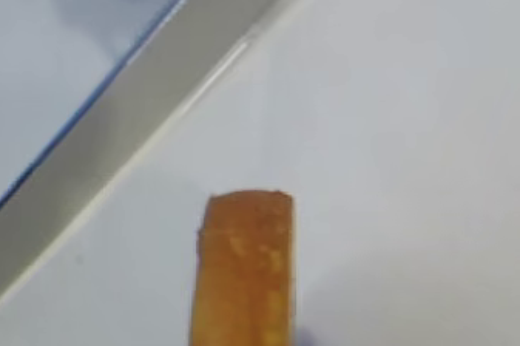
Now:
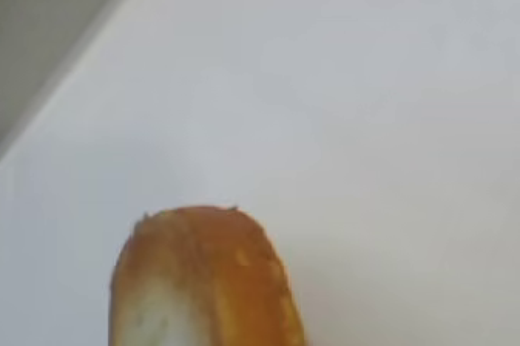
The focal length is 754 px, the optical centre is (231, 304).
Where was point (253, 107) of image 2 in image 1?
out of view
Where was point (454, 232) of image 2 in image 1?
out of view
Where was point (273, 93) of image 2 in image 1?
out of view
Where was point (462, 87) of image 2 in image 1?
out of view
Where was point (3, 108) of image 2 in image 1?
out of view
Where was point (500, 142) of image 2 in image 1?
out of view
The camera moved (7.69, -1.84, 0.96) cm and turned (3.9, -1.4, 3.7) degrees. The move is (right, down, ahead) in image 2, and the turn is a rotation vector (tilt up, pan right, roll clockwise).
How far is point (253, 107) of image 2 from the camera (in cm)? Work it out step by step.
Match in image 1: out of view, so can't triangulate
Estimated depth: about 19.3 cm
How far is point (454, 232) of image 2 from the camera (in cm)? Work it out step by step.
Match in image 1: out of view, so can't triangulate
Estimated depth: about 17.1 cm
